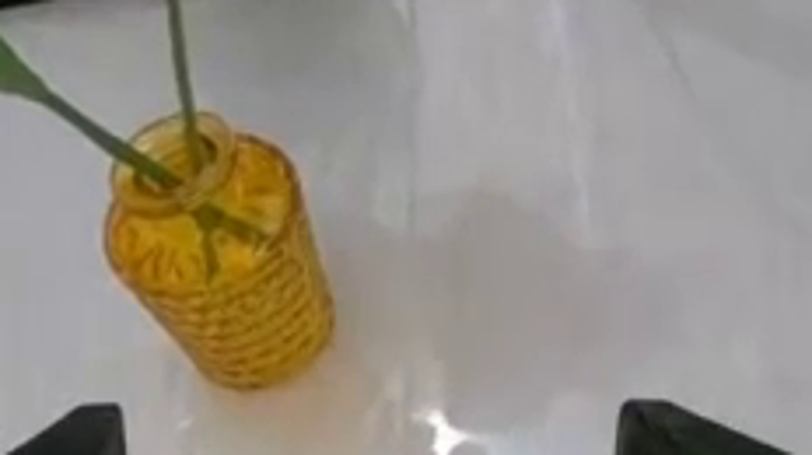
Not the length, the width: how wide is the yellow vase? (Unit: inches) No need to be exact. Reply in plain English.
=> To fit around the yellow vase, the fingers should spread 3 in.
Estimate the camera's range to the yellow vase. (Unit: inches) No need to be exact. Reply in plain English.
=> The range from the camera to the yellow vase is 15 in.
